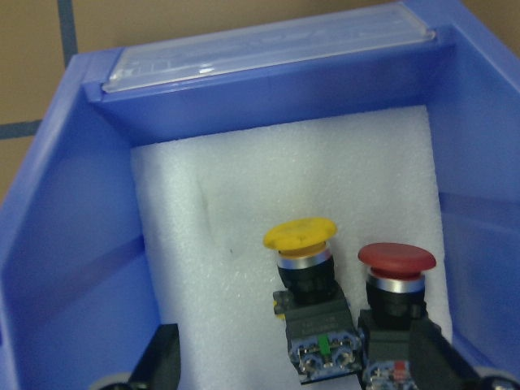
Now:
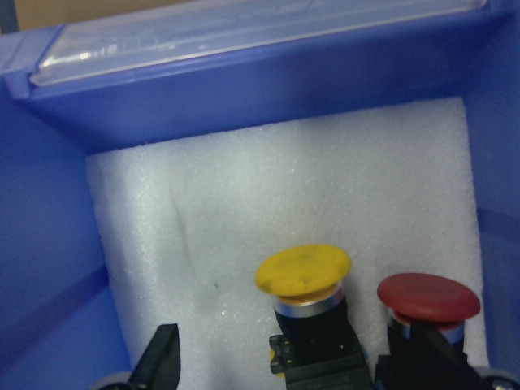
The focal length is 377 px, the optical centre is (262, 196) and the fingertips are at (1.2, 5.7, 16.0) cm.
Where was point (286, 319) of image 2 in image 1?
[287, 270]
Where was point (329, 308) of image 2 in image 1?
[319, 262]
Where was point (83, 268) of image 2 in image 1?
[124, 236]
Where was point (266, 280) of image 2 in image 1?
[272, 240]
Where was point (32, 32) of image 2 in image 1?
[97, 53]
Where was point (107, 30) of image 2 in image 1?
[157, 52]
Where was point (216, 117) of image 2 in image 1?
[235, 118]
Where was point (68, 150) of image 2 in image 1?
[119, 143]
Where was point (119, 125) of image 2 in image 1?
[162, 124]
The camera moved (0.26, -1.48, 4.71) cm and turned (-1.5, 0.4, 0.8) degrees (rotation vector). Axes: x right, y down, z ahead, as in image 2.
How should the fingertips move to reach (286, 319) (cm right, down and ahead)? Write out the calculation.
In image 1: (287, 270)
Lens distortion: small
Without the rotation = (287, 270) rotated by (1.5, -0.4, -0.8) degrees = (285, 259)
Parallax in y = 259 − 319 = -60 px
Pixels from centre = 259 − 196 = 63 px
Depth = (focal length × move down − pixels from centre × move ahead) / parallax = (377 × (-1.48) − 63 × 4.71) / (-60) = (-557.96 − 296.73) / (-60) = -854.69 / (-60) = 14.2 cm
Right of the camera = (x − centre x) × depth / focal length = (286 − 262) × 14.2 / 377 = 0.9 cm
Down from the camera = (y − centre y) × depth / focal length = (319 − 196) × 14.2 / 377 = 4.6 cm
From the fingertips = (right, down, depth) − fingertips = (0.9, 4.6, 14.2) − (1.2, 5.7, 16.0) = (-0.3, -1.1, -1.8) cm
Between the fingers? maybe
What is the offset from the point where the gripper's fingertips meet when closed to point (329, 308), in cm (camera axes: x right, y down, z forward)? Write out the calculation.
In image 1: (319, 262)
Lens distortion: small
Without the rotation = (319, 262) rotated by (1.5, -0.4, -0.8) degrees = (317, 251)
Parallax in y = 251 − 308 = -57 px
Pixels from centre = 251 − 196 = 55 px
Depth = (focal length × move down − pixels from centre × move ahead) / parallax = (377 × (-1.48) − 55 × 4.71) / (-57) = (-557.96 − 259.05) / (-57) = -817.01 / (-57) = 14.3 cm
Right of the camera = (x − centre x) × depth / focal length = (329 − 262) × 14.3 / 377 = 2.5 cm
Down from the camera = (y − centre y) × depth / focal length = (308 − 196) × 14.3 / 377 = 4.2 cm
From the fingertips = (right, down, depth) − fingertips = (2.5, 4.2, 14.3) − (1.2, 5.7, 16.0) = (1.3, -1.5, -1.7) cm
Between the fingers? maybe
